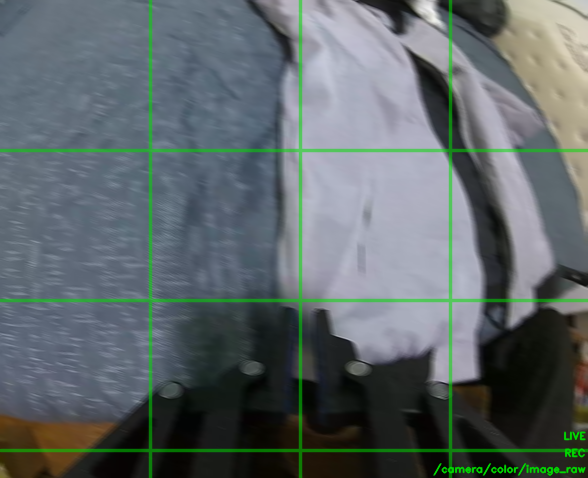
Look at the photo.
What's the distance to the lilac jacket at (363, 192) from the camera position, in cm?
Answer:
21.3 centimetres
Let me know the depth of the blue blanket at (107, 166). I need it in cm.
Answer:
16.7 centimetres
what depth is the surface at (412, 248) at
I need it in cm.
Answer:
22.1 centimetres
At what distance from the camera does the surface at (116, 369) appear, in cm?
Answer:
13.4 centimetres
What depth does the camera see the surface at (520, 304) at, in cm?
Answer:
26.7 centimetres
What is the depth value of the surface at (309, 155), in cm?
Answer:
20.2 centimetres
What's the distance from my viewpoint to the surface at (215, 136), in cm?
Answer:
20.6 centimetres
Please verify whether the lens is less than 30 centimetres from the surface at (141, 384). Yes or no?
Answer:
yes
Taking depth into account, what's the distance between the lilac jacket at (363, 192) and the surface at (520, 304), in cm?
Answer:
29.7 centimetres
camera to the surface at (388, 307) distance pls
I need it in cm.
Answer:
19.1 centimetres
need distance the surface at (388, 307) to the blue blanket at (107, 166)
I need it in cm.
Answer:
24.5 centimetres
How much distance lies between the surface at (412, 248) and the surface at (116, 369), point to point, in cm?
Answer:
25.3 centimetres
